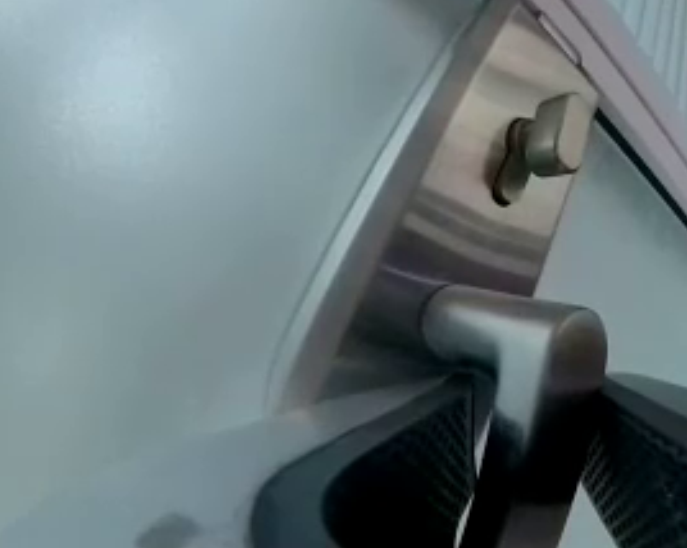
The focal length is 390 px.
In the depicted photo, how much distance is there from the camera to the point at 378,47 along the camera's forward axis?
135mm

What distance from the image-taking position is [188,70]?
0.386ft

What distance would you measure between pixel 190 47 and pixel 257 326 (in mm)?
90

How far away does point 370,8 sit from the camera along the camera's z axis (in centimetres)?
13.2

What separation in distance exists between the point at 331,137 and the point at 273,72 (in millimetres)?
29

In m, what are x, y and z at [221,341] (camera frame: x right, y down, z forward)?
(-0.038, 0.021, 0.133)

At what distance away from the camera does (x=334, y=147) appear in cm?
13.6

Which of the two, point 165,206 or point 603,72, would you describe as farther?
point 603,72

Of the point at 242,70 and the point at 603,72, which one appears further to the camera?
the point at 603,72

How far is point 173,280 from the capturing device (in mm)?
126

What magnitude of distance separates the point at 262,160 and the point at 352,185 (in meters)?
0.031

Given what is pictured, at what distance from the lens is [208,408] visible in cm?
13.3

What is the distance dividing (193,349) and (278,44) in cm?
10.1

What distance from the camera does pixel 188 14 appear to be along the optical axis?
114mm

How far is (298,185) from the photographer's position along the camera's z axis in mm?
134

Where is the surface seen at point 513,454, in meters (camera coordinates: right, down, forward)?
(0.035, 0.044, 0.083)

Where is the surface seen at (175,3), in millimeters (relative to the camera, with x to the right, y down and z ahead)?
(-61, -80, 112)

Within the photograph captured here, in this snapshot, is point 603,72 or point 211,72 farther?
point 603,72

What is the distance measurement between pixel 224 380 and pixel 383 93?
0.371 ft

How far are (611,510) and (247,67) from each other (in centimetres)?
16.5

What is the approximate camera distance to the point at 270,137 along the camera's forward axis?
0.129 m
